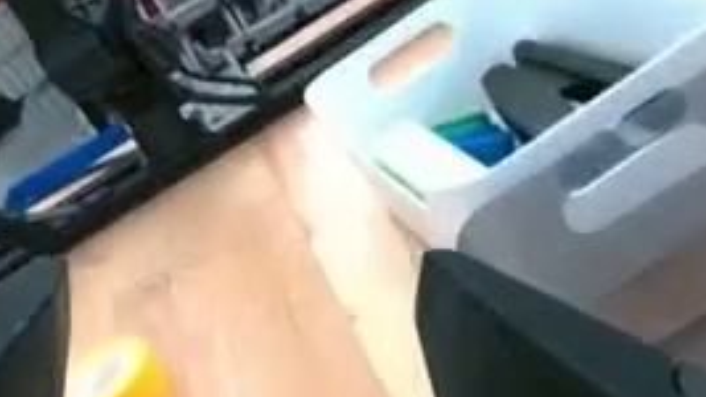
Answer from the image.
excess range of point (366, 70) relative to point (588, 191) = 179 mm
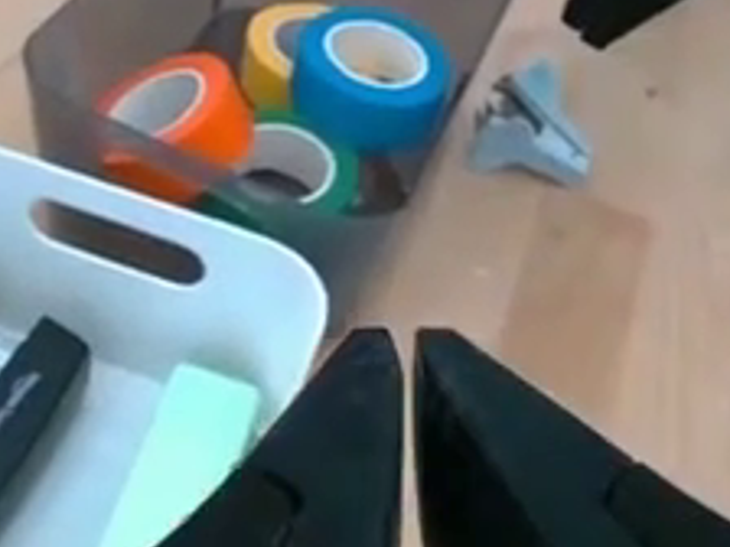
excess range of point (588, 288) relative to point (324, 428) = 355 mm
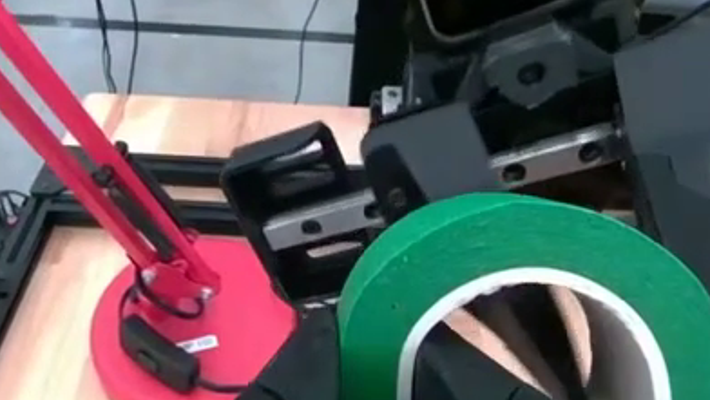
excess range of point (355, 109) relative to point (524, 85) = 435 mm
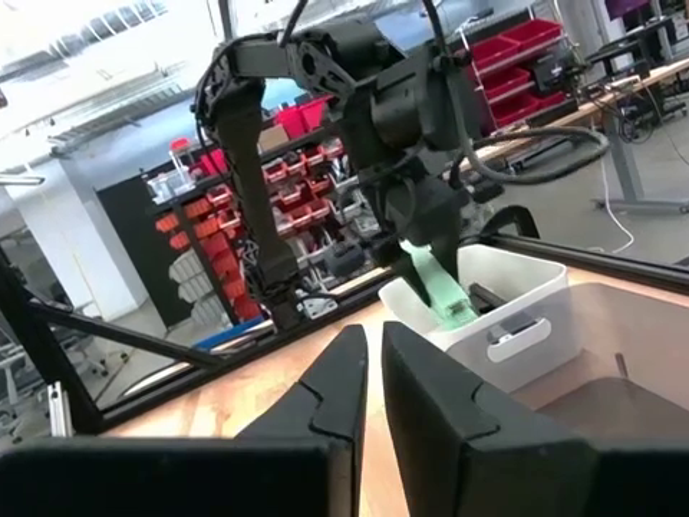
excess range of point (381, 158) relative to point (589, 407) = 62 mm
